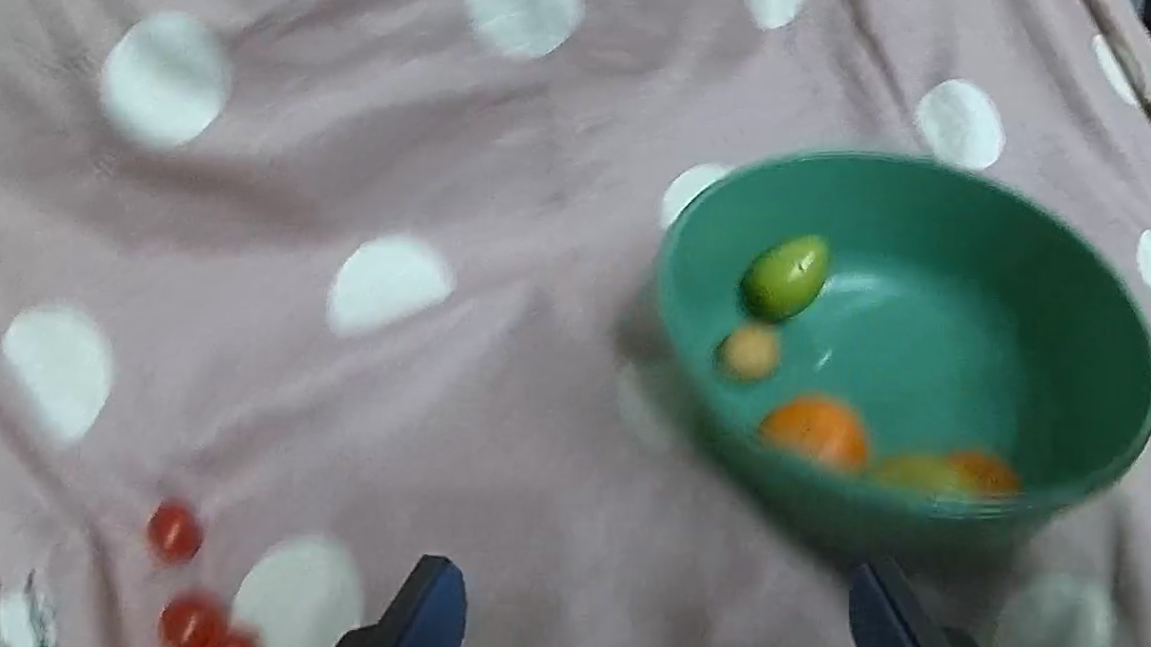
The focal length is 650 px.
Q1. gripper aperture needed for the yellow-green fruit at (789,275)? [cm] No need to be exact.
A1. Something like 3cm.

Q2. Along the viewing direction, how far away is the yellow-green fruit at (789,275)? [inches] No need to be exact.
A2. The depth is 12in.

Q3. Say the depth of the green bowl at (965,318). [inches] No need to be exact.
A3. It's 12in away.

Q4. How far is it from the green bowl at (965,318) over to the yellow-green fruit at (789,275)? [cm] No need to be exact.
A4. Estimated: 10cm.

